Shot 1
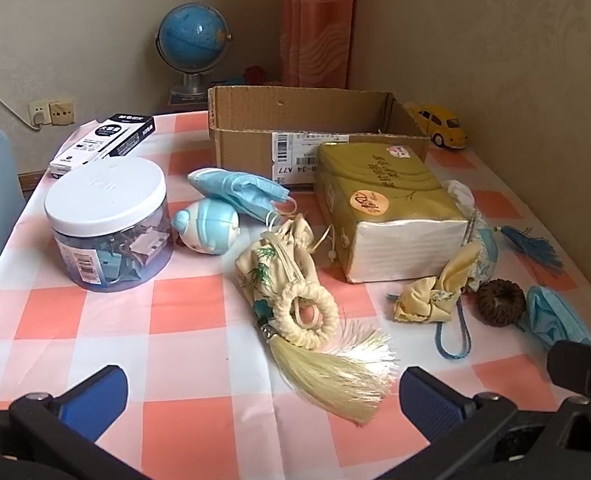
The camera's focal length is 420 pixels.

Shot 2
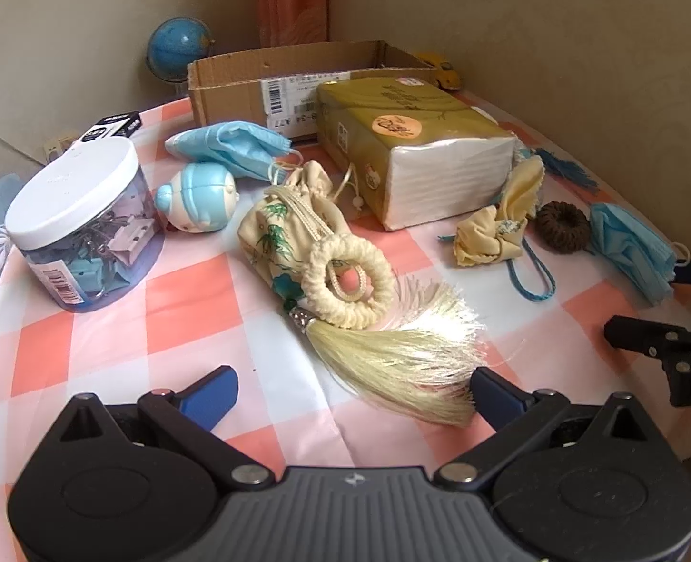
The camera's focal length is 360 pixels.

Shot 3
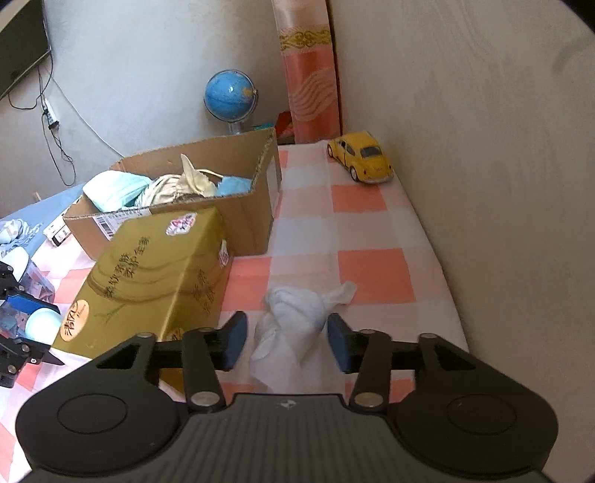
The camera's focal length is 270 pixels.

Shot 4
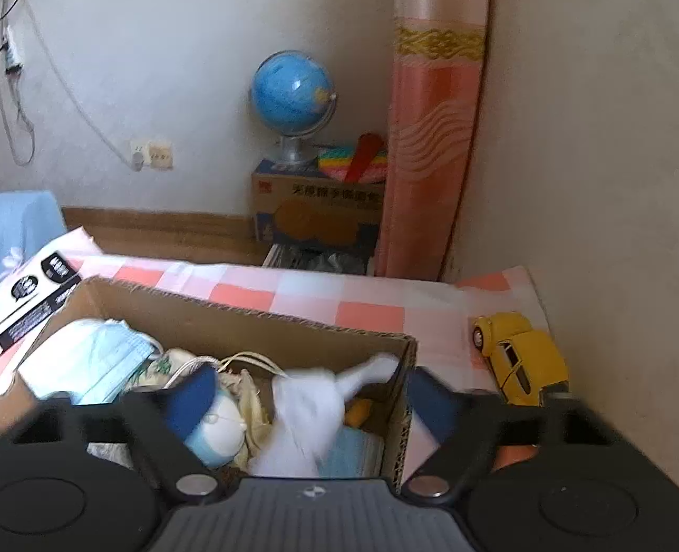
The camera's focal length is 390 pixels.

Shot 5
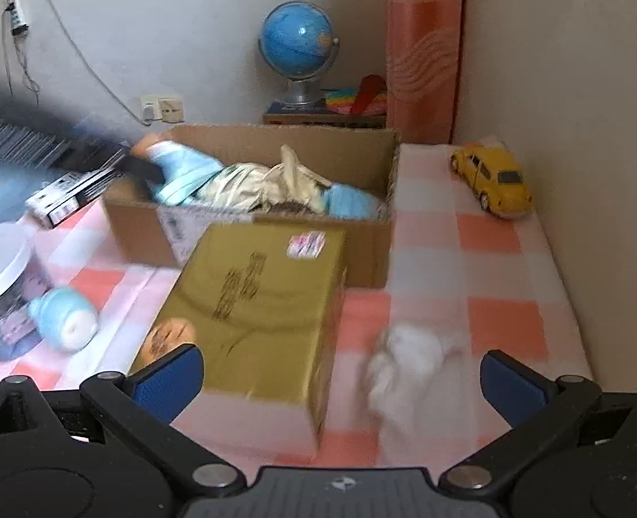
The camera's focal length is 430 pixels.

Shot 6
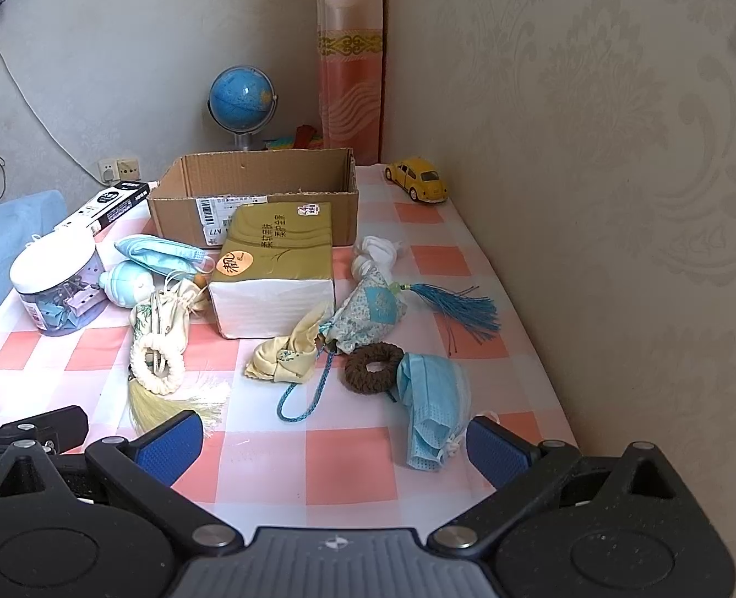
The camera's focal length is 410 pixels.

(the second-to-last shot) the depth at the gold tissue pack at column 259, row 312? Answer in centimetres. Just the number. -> 22.3
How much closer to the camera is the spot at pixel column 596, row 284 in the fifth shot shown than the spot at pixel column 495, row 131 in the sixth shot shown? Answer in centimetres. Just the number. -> 15.1
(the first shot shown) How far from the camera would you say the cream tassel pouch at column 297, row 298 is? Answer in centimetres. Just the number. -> 28.3
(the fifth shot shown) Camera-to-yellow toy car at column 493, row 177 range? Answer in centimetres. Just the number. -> 37.3
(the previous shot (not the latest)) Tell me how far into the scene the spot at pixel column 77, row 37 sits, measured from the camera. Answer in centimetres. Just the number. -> 119.6
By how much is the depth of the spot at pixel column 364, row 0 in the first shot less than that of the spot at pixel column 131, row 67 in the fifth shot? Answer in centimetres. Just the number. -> 40.5
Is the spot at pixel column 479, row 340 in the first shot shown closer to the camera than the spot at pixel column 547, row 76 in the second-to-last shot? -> Yes
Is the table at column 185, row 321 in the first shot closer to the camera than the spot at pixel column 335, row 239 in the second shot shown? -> No
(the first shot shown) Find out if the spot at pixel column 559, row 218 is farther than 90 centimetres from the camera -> No
